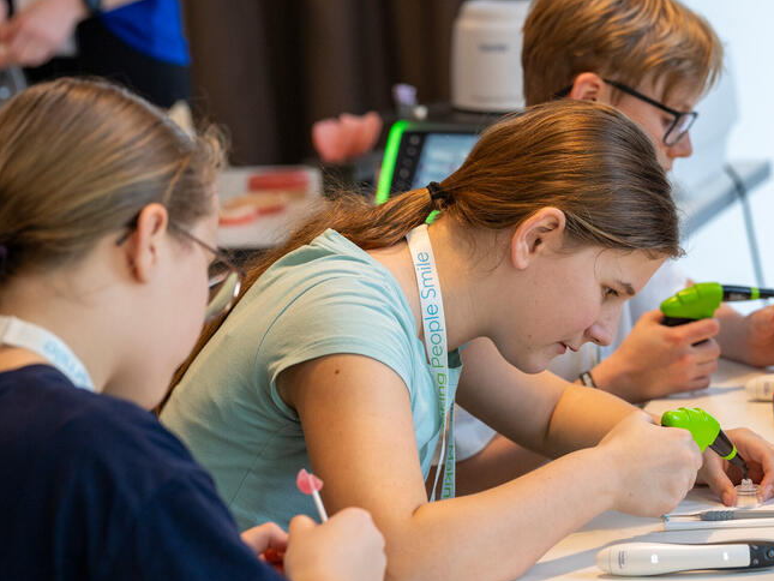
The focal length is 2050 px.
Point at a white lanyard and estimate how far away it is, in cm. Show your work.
Pixel: (436, 354)
Opposite edges: (420, 225), (451, 495)
Span in the image = √((451 - 420)² + (495 - 225)²) = 272 px
Real span ≈ 25.0 cm
Distance = focal length · real span / span in the image = 2050 · 25.0 / 272 = 188.4 cm
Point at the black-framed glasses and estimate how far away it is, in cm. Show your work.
Pixel: (667, 109)
Opposite edges: (561, 89), (690, 126)
Span in the image = √((690 - 561)² + (126 - 89)²) = 134 px
Real span ≈ 15.2 cm
Distance = focal length · real span / span in the image = 2050 · 15.2 / 134 = 232.5 cm
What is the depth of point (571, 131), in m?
1.828
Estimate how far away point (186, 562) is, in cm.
134.9
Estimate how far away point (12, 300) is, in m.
1.467
